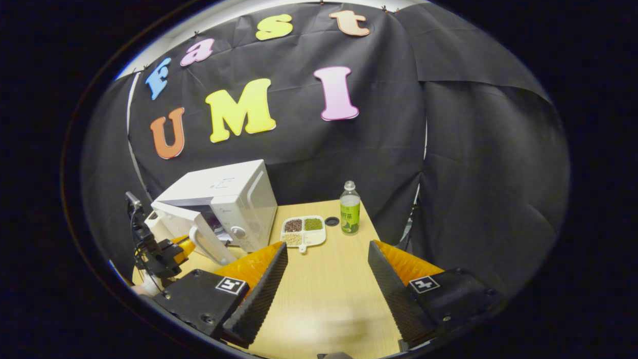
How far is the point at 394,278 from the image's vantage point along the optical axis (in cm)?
7.6

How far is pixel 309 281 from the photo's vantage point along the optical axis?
14.08 inches

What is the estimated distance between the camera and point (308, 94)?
630 mm

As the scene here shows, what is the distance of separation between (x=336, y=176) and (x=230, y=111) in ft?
2.12

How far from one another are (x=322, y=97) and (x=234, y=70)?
1.588 feet

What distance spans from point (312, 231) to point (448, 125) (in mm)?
750

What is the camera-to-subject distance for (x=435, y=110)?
0.55 meters

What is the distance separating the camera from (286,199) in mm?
836

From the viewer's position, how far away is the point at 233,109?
643mm

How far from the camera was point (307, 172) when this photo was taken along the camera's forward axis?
2.553 feet

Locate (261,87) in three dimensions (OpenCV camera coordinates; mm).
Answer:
(-271, -489, 611)

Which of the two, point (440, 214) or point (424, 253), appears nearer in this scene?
point (440, 214)

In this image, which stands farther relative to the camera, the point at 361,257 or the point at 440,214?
the point at 440,214

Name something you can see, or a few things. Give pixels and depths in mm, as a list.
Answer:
- small dark cap [331,220]: 597 mm
- microwave [233,193]: 379 mm
- green-labelled bottle [350,213]: 464 mm

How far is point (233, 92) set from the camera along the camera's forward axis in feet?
1.98

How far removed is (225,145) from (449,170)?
1.07 metres

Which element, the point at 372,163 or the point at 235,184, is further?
the point at 372,163

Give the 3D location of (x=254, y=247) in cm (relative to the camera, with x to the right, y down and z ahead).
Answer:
(-20.3, 24.0, 43.8)
